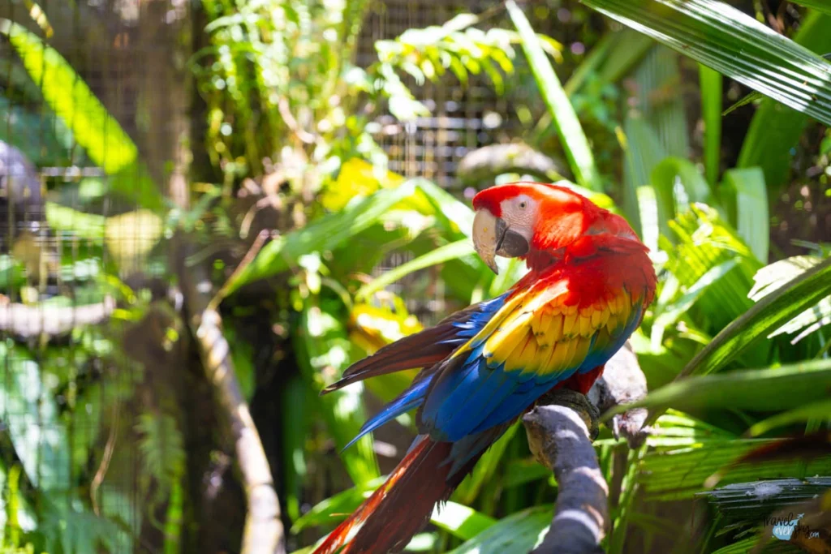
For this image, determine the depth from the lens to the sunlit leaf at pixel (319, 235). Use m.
1.4 meters
